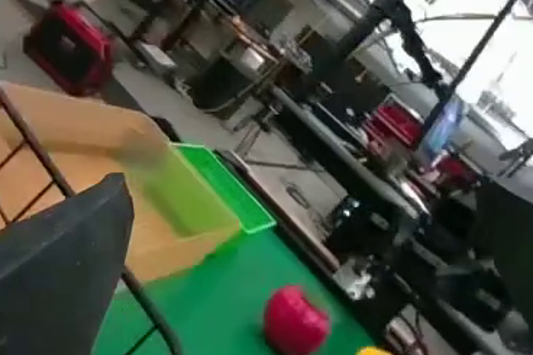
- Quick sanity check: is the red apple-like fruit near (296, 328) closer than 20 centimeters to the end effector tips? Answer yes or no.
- No.
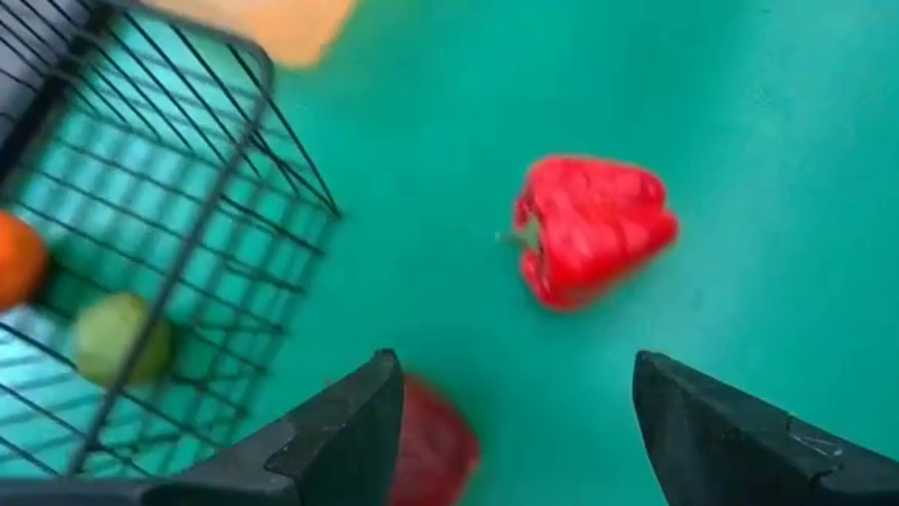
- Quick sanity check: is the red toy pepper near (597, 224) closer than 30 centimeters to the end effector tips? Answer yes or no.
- Yes.
